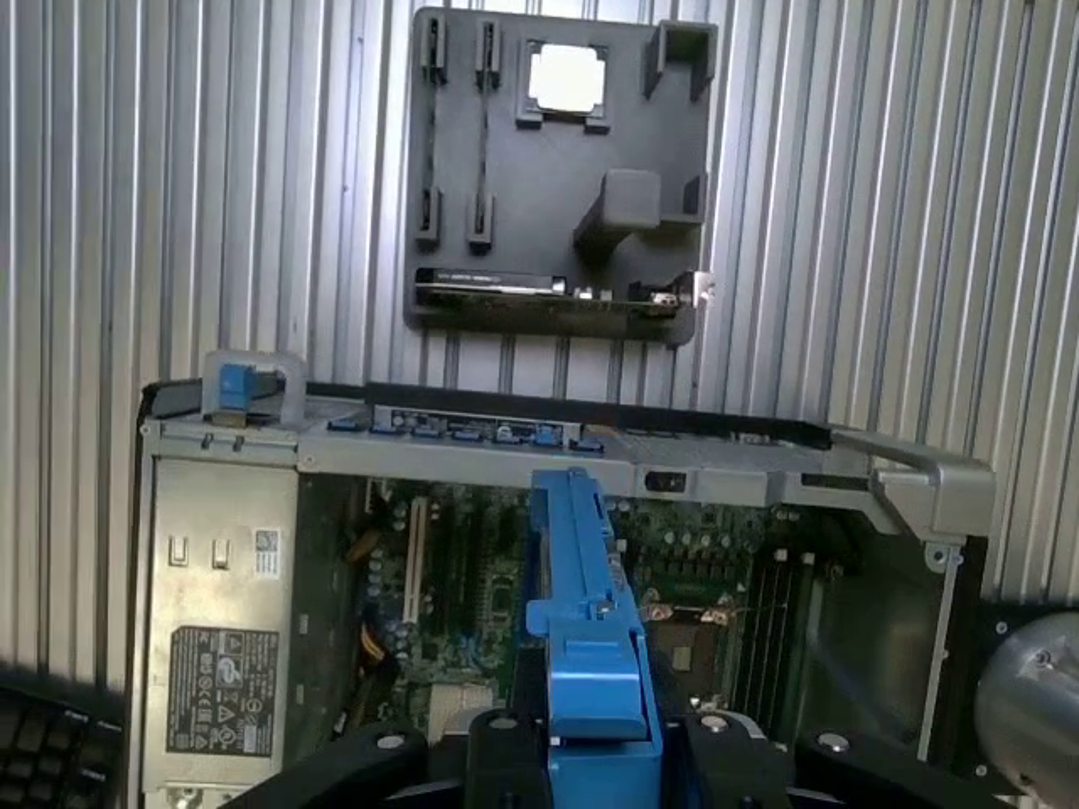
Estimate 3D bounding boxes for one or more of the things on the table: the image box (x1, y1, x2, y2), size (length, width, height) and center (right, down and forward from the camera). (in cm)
- black plastic tray: [403, 8, 718, 346]; [21.2, 20.2, 14.2]; [1.7, -15.2, 39.5] cm

